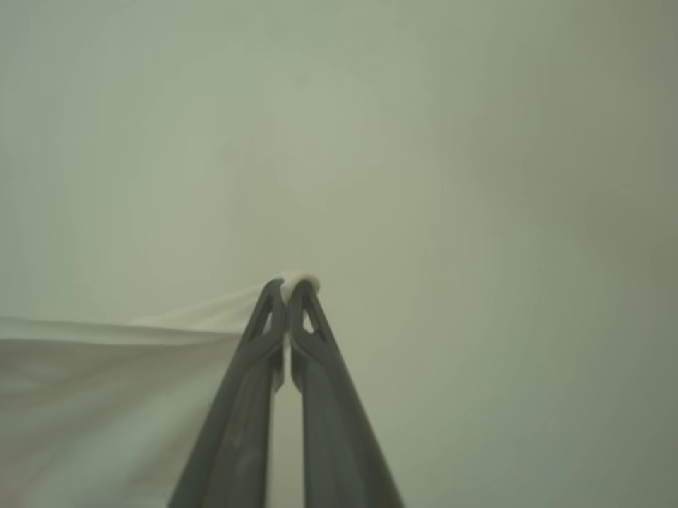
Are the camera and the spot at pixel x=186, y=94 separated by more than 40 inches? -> no
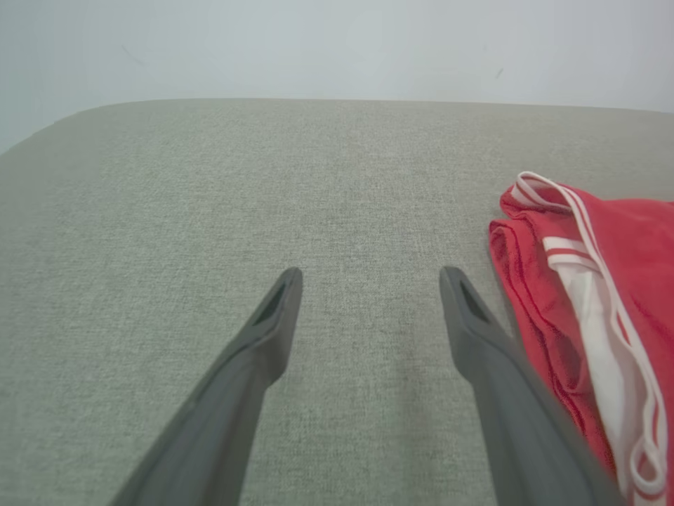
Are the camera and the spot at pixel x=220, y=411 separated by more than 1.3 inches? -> yes
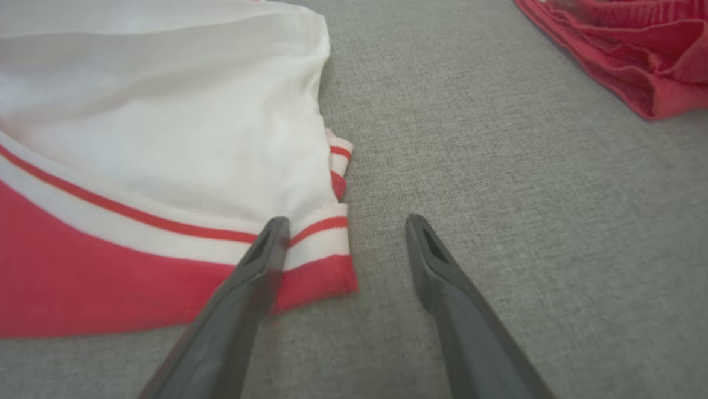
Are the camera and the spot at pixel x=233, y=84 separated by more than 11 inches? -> no
